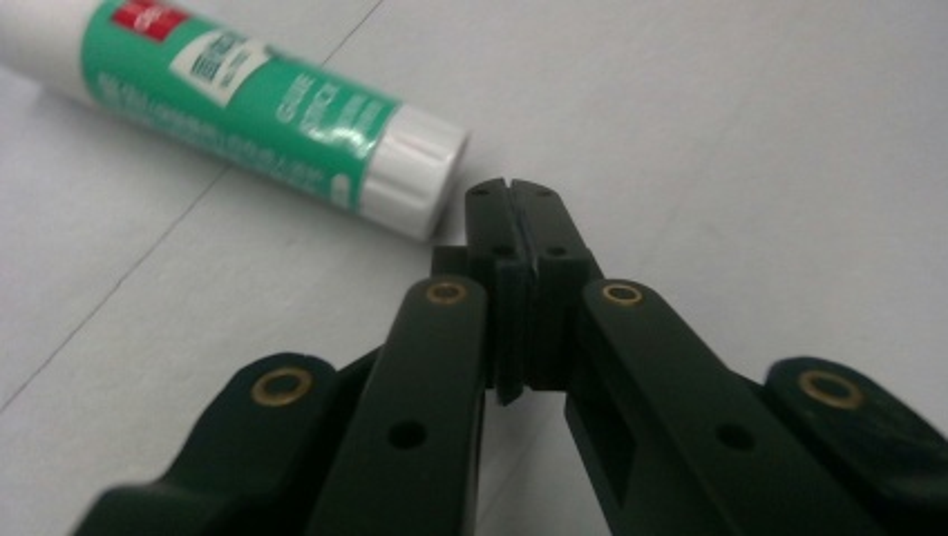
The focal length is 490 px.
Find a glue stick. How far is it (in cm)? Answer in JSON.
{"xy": [137, 56], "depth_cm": 9.0}
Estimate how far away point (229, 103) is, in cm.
9.0
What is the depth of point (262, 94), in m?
0.091
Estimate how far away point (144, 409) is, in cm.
10.0
